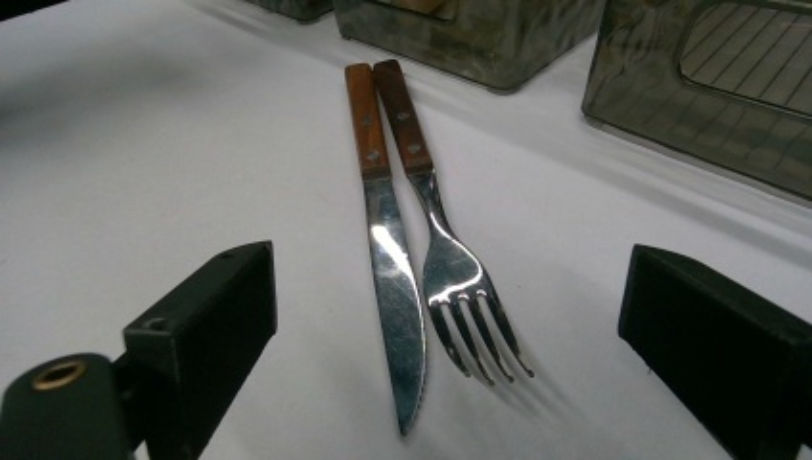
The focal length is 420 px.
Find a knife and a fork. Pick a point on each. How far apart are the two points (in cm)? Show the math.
Knife: at (399, 301), depth: about 14.4 cm
Fork: at (458, 286), depth: about 14.6 cm
Gap in the image plane: about 2.1 cm
Depth gap = 14.6 - 14.4 = 0.2 cm
Distance = sqrt(gap in the image plane^2 + depth gap^2) = sqrt(2.1^2 + 0.2^2) = 2.1 cm
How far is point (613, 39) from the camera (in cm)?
16.8
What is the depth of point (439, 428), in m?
0.12
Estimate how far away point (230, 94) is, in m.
0.26
